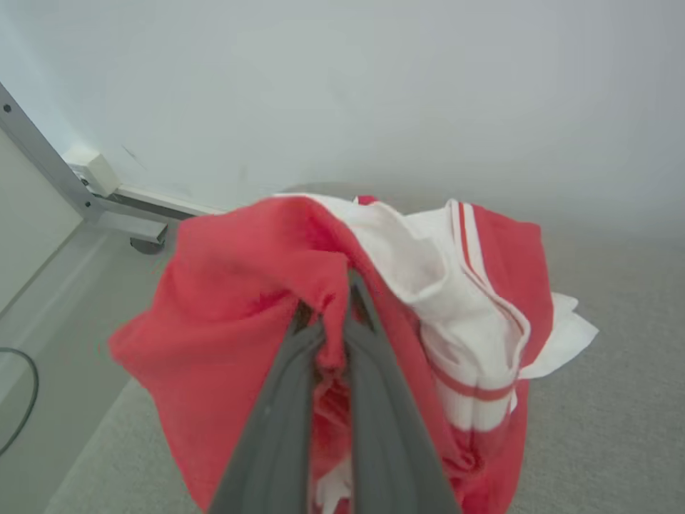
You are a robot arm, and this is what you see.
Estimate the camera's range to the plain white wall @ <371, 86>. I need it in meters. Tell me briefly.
From the lens, the plain white wall @ <371, 86> is about 0.416 meters away.
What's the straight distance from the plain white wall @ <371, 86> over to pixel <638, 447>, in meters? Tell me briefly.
A string stretched from the plain white wall @ <371, 86> to pixel <638, 447> would measure 0.407 meters.
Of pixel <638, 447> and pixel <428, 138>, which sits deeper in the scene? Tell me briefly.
Between pixel <638, 447> and pixel <428, 138>, the object deeper in the scene is pixel <428, 138>.
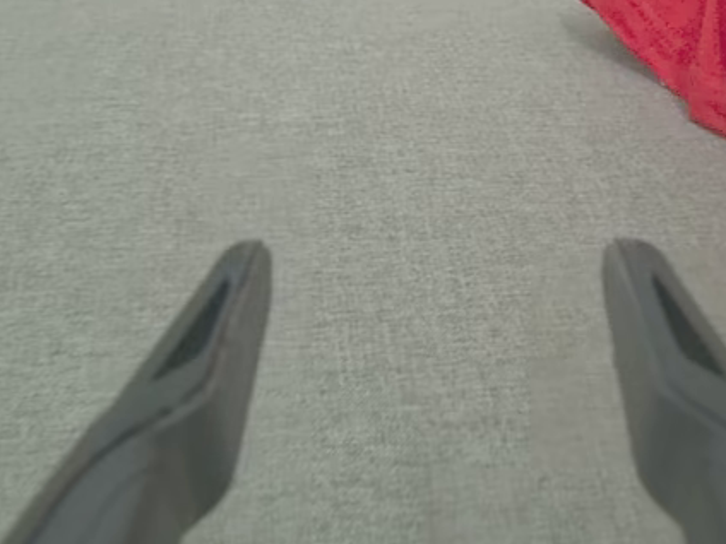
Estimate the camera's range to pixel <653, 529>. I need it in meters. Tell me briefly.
From the lens, pixel <653, 529> is about 0.185 meters away.
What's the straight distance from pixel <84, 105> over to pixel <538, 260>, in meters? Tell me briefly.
A string stretched from pixel <84, 105> to pixel <538, 260> would measure 0.165 meters.
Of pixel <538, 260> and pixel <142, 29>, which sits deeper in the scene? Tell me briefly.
Between pixel <538, 260> and pixel <142, 29>, the object deeper in the scene is pixel <142, 29>.
